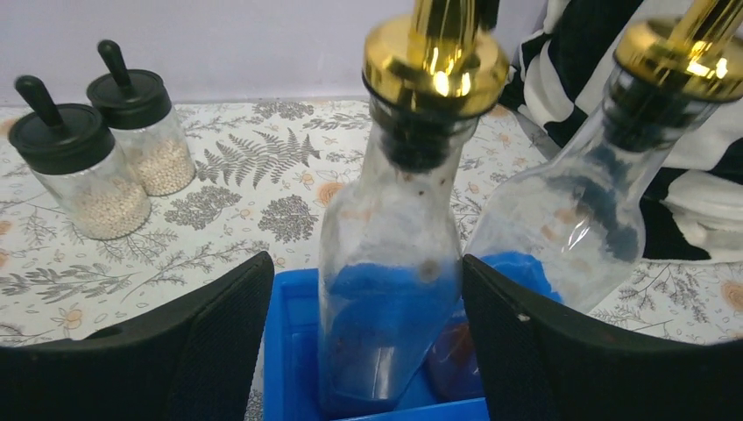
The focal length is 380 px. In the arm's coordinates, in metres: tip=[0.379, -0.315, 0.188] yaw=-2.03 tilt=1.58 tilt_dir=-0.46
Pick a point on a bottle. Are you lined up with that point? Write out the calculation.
Bottle: pixel (60, 138)
Spot straight below the gripper: (368, 261)
Error right in the image ≈ -0.229 m
Error up in the image ≈ 0.143 m
Image right, in the arm's axes = (cos(yaw), sin(yaw)) = (cos(-2.03), sin(-2.03)) = (-0.443, -0.896)
Image up, in the arm's axes = (-sin(yaw), cos(yaw)) = (0.896, -0.443)
Move = error right * image right + error up * image up = -0.229 * (-0.443, -0.896) + 0.143 * (0.896, -0.443) = (0.230, 0.142) m
Target = tip + move = (0.379, -0.315) + (0.230, 0.142) = (0.609, -0.173) m
Length of the move = sqrt(0.230^2 + 0.142^2) = 0.270 m
Lined up (within 0.02 m)? 0.270 >= 0.02, so no
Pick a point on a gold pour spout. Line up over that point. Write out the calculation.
Gold pour spout: pixel (435, 57)
Spot straight below the gripper: (368, 261)
Error right in the image ≈ 0.006 m
Error up in the image ≈ -0.004 m
Image right, in the arm's axes = (cos(yaw), sin(yaw)) = (cos(-2.03), sin(-2.03)) = (-0.443, -0.896)
Image up, in the arm's axes = (-sin(yaw), cos(yaw)) = (0.896, -0.443)
Move = error right * image right + error up * image up = 0.006 * (-0.443, -0.896) + (-0.004) * (0.896, -0.443) = (-0.006, -0.004) m
Target = tip + move = (0.379, -0.315) + (-0.006, -0.004) = (0.373, -0.319) m
Length of the move = sqrt((-0.006)^2 + (-0.004)^2) = 0.007 m
Lined up to begin with (within 0.02 m)? 0.007 < 0.02, so yes
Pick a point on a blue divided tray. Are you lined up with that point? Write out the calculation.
Blue divided tray: pixel (293, 282)
Spot straight below the gripper: (368, 261)
Error right in the image ≈ -0.042 m
Error up in the image ≈ 0.047 m, ignoring height (the point only appears below the landing spot because of the viewpoint)
Image right, in the arm's axes = (cos(yaw), sin(yaw)) = (cos(-2.03), sin(-2.03)) = (-0.443, -0.896)
Image up, in the arm's axes = (-sin(yaw), cos(yaw)) = (0.896, -0.443)
Move = error right * image right + error up * image up = -0.042 * (-0.443, -0.896) + 0.047 * (0.896, -0.443) = (0.061, 0.017) m
Target = tip + move = (0.379, -0.315) + (0.061, 0.017) = (0.440, -0.298) m
Length of the move = sqrt(0.061^2 + 0.017^2) = 0.063 m
Lined up (within 0.02 m)? 0.063 >= 0.02, so no
